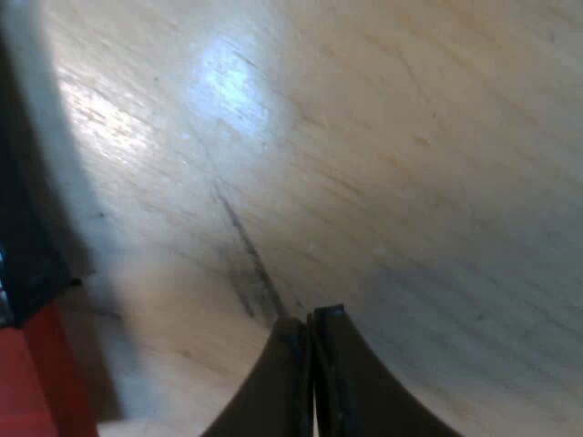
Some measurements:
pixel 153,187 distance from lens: 13.8 centimetres.
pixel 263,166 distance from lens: 13.5 centimetres.
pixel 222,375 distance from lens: 15.4 centimetres.
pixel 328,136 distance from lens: 13.2 centimetres.
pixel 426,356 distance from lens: 15.0 centimetres.
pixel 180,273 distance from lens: 14.5 centimetres.
